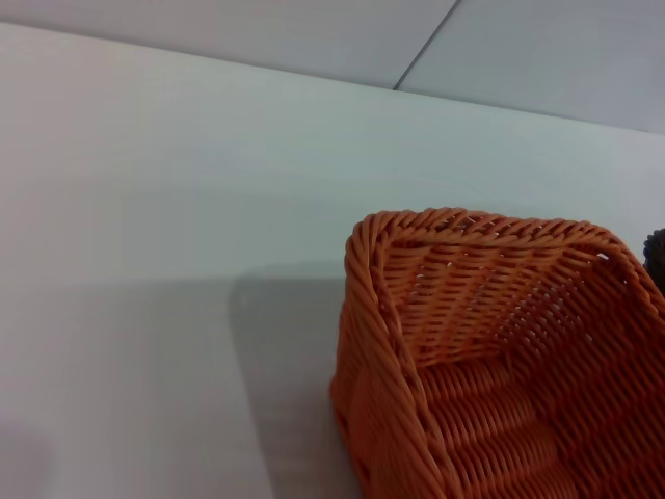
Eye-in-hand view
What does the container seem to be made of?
Woven wicker or plastic rattan
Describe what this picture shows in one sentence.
An empty orange-brown woven basket sits on a plain white surface, casting a shadow to its left, with a dark object partly visible at the right edge.
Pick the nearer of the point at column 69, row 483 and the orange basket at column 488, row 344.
point at column 69, row 483
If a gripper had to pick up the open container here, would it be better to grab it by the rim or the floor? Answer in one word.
Rim
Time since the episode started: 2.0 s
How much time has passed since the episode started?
2.0 seconds
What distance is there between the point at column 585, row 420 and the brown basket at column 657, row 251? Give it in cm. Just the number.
11.0
